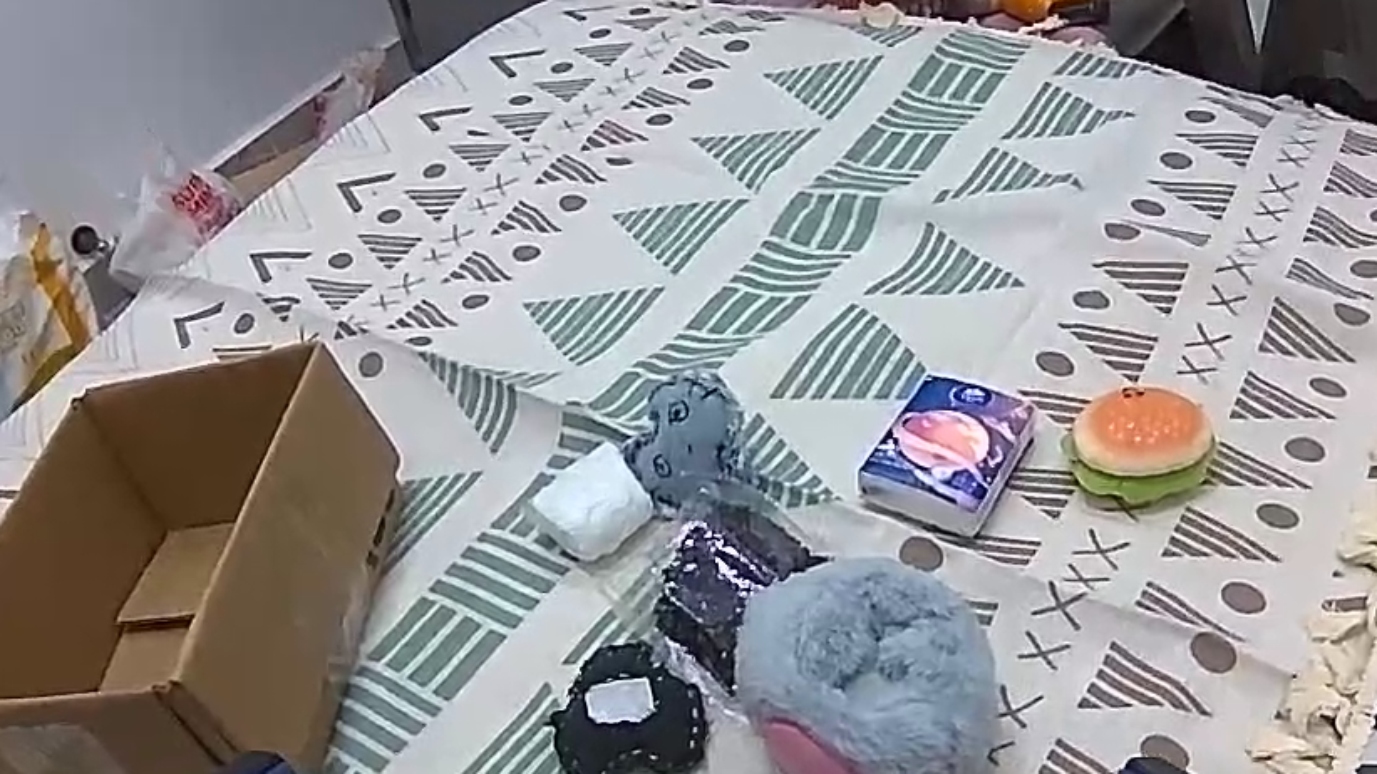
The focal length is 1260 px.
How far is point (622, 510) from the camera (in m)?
0.507
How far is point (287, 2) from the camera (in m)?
1.725
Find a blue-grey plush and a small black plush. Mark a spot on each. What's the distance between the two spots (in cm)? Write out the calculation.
Blue-grey plush: at (863, 654), depth ≈ 39.4 cm
Small black plush: at (593, 751), depth ≈ 43.2 cm
Offset across the image ≈ 9.8 cm
Depth offset = 43.2 - 39.4 = 3.8 cm
Total distance = sqrt(offset across the image^2 + depth offset^2) = sqrt(9.8^2 + 3.8^2) = 10.5 cm
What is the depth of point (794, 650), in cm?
39.3
